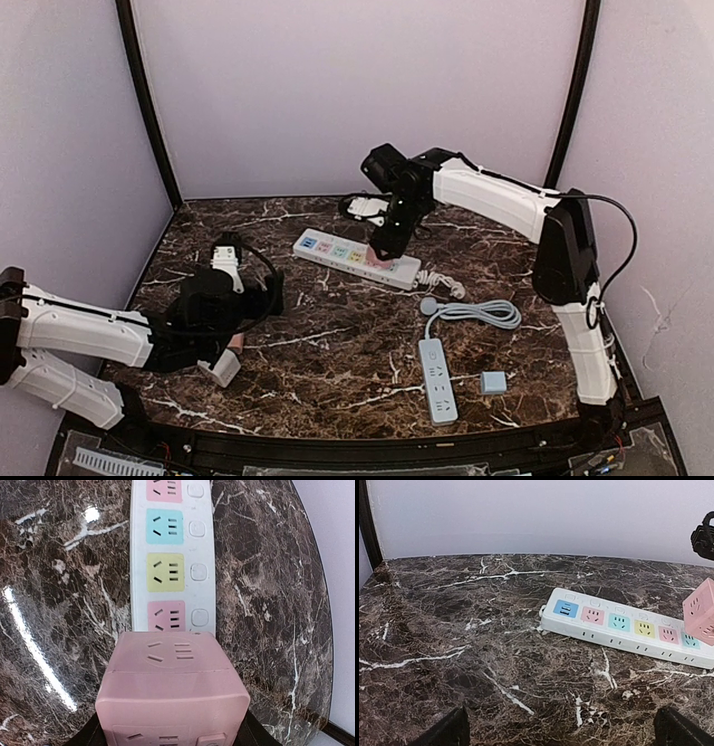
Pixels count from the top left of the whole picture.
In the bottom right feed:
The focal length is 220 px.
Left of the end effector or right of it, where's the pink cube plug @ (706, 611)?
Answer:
right
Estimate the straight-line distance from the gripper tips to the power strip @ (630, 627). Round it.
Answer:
about 25 cm
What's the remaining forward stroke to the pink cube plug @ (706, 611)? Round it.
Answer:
about 14 cm
